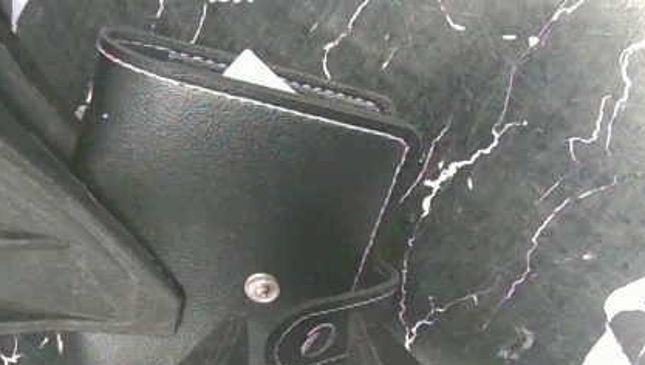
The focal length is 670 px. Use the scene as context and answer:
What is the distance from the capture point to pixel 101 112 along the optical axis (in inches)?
5.88

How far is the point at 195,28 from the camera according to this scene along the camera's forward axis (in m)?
0.187

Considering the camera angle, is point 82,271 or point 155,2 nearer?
point 82,271

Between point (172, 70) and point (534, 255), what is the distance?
0.097 meters

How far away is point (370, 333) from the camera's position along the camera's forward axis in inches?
4.91

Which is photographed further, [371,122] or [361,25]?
[361,25]

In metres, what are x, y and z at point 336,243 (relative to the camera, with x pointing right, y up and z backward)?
(0.003, -0.014, -0.157)

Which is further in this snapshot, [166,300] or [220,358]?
[166,300]

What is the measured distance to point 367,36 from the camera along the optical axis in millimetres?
172

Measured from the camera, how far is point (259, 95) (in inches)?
5.67

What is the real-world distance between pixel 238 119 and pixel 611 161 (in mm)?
86

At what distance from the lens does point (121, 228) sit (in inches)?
6.23

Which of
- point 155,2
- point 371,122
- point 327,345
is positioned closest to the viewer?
point 371,122

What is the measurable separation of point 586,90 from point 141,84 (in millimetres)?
99

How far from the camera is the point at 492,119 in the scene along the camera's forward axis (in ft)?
0.541

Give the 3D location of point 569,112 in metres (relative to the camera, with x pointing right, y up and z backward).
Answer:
(0.057, 0.016, -0.159)

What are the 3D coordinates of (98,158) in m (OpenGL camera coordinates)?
(-0.052, 0.005, -0.153)

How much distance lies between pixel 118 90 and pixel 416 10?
73 mm

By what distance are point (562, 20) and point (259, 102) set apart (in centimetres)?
7.1

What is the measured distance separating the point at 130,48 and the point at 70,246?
47 millimetres

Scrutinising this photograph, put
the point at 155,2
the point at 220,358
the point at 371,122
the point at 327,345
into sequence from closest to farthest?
1. the point at 220,358
2. the point at 371,122
3. the point at 327,345
4. the point at 155,2

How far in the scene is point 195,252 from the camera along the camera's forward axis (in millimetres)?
160

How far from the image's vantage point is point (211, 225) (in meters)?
0.156
